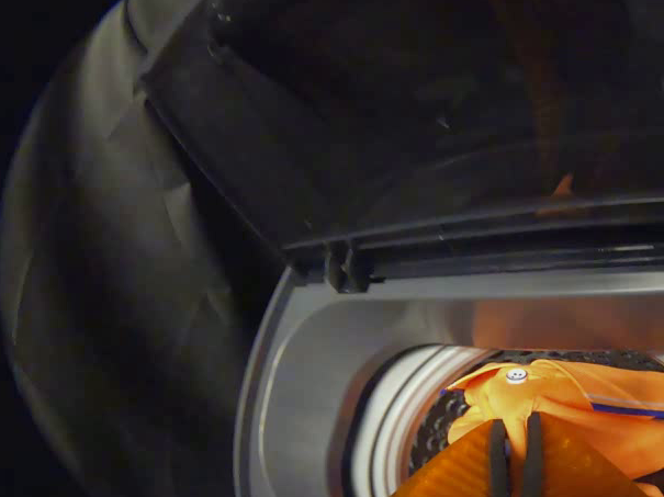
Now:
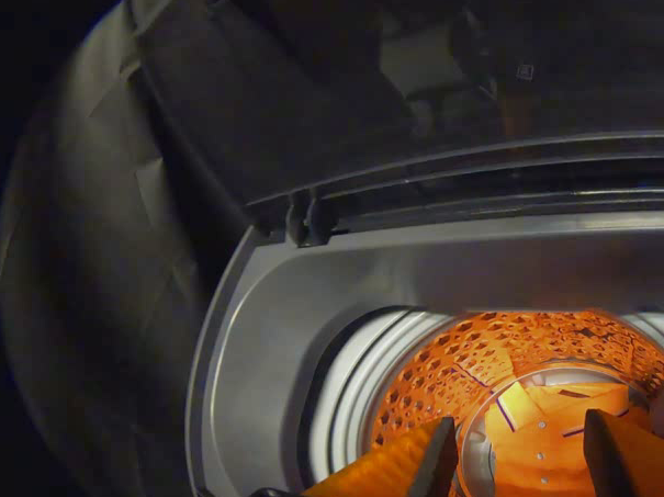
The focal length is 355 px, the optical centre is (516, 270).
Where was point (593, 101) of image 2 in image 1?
[620, 160]
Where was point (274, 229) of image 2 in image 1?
[312, 270]
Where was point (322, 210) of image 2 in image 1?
[359, 259]
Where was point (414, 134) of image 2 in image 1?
[445, 190]
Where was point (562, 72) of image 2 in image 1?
[589, 132]
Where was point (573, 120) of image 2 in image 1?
[601, 178]
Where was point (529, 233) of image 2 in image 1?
[560, 289]
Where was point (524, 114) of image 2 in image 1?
[552, 173]
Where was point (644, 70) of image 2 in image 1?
out of view
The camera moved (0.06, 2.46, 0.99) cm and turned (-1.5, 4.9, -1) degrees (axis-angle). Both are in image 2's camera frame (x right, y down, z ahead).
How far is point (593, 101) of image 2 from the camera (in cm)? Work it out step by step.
In image 1: (620, 160)
Lens distortion: too large to triangulate
Depth by eye ≈ 12.8 cm
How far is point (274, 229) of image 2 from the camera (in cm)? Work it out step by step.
In image 1: (312, 270)
Lens distortion: too large to triangulate
Depth by eye ≈ 20.4 cm
